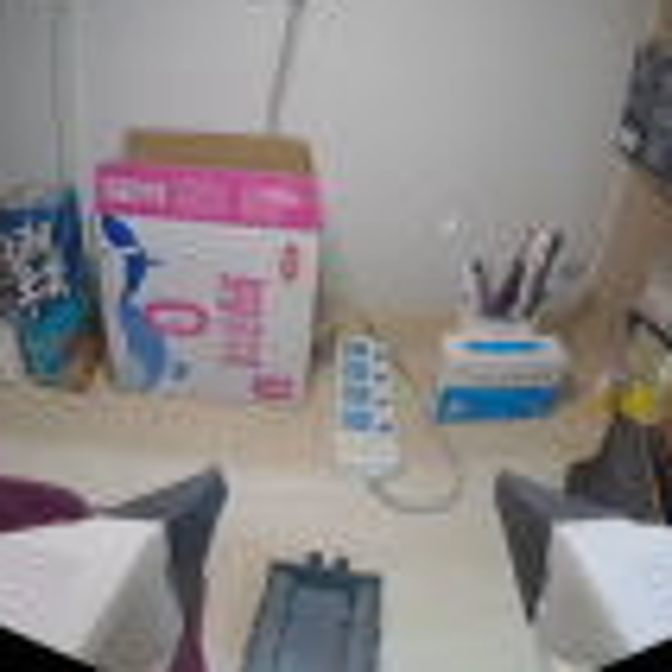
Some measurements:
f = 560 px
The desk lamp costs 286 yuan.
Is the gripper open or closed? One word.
Open

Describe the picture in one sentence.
Two gripper fingers reach over a light wooden desk holding a pink and white carton, a power strip, a tissue box, a cup of pens and a dark grey plastic object.

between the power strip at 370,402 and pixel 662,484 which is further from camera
the power strip at 370,402

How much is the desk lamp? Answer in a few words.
286 yuan

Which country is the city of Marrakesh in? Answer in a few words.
Morocco

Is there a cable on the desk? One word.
Yes

